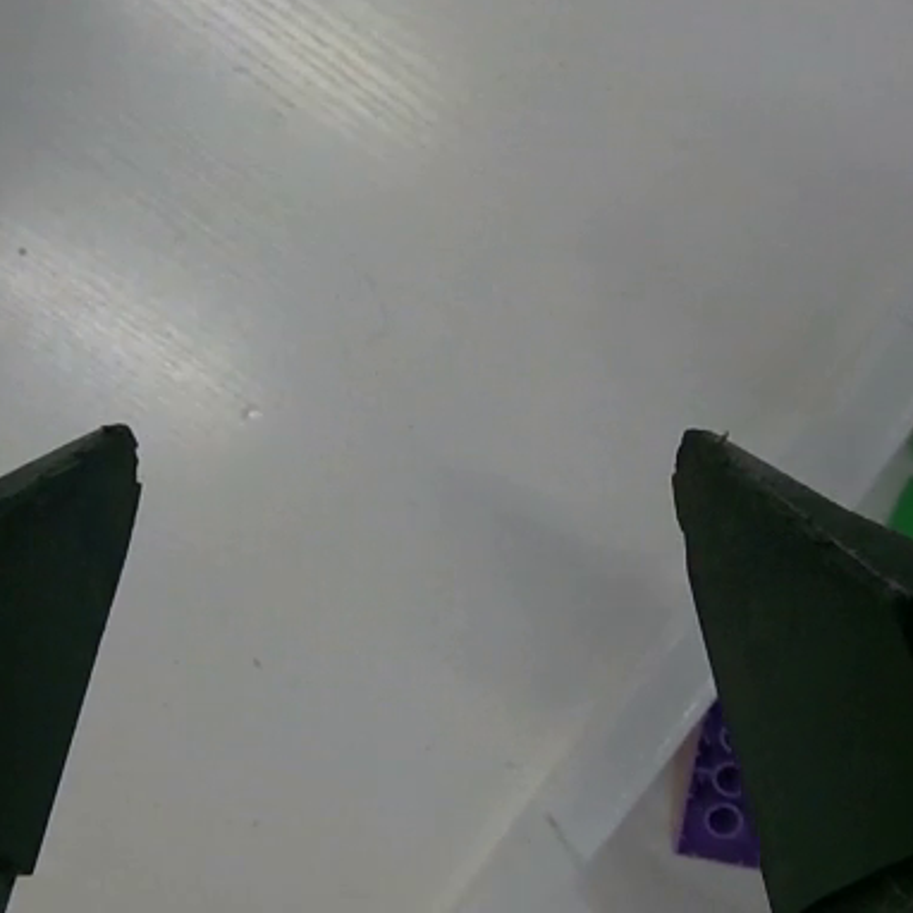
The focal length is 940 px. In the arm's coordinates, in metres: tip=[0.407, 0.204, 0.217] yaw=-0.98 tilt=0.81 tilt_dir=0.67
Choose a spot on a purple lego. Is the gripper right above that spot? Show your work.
Purple lego: pixel (715, 823)
Spot straight below the gripper: (474, 349)
Error right in the picture: about 0.088 m
Error up in the picture: about -0.170 m
Picture right, in the arm's axes = (cos(yaw), sin(yaw)) = (cos(-0.98), sin(-0.98)) = (0.557, -0.830)
Picture up, in the arm's axes = (-sin(yaw), cos(yaw)) = (0.830, 0.557)
Move = error right * picture right + error up * picture up = 0.088 * (0.557, -0.830) + (-0.170) * (0.830, 0.557) = (-0.092, -0.168) m
New position = tip + move = (0.407, 0.204) + (-0.092, -0.168) = (0.315, 0.036) m
Length of the move = sqrt((-0.092)^2 + (-0.168)^2) = 0.192 m
Lined up (within 0.02 m)? 0.192 >= 0.02, so no
